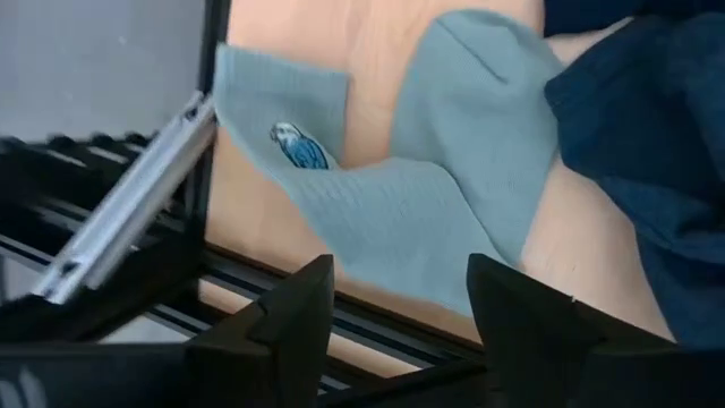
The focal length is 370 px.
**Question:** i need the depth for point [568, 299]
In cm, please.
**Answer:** Around 7.3 centimeters

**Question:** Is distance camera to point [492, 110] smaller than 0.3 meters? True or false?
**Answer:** True

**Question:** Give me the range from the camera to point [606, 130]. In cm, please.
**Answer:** Around 17.9 centimeters

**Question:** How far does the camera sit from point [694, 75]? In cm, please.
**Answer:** Around 15.1 centimeters

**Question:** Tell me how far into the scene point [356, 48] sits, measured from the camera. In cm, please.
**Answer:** Around 23.3 centimeters

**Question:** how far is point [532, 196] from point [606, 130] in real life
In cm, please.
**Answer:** Around 5.5 centimeters

